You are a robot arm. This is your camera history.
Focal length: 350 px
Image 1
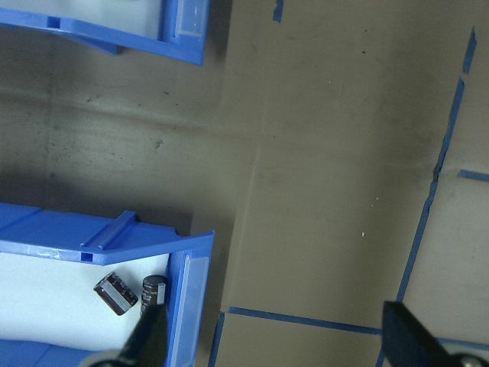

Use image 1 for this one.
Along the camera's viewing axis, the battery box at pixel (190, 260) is three hundred ninety-nine millimetres out.
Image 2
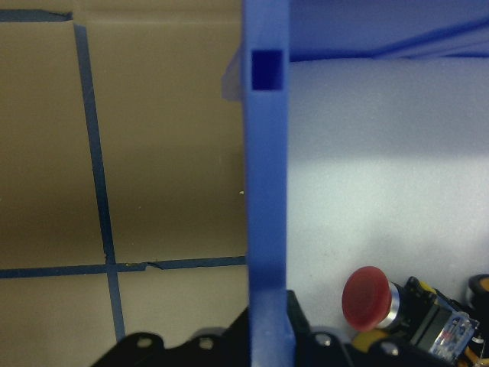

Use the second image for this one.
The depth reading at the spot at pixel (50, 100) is three hundred seventeen millimetres.
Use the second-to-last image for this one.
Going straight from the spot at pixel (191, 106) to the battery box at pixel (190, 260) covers one hundred eighty-two millimetres.
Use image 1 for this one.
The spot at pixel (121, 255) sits three hundred thirty-five millimetres from the camera.
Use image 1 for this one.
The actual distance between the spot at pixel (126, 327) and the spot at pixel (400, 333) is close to four hundred seven millimetres.
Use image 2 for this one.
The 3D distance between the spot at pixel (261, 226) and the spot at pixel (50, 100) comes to two hundred ninety-one millimetres.
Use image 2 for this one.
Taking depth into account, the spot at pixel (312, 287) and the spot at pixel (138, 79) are two hundred forty-one millimetres apart.
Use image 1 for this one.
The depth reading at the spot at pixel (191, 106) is four hundred twenty-seven millimetres.
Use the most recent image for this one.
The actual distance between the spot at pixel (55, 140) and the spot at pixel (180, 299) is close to two hundred three millimetres.
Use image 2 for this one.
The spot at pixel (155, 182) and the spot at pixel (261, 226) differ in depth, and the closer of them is the spot at pixel (261, 226).
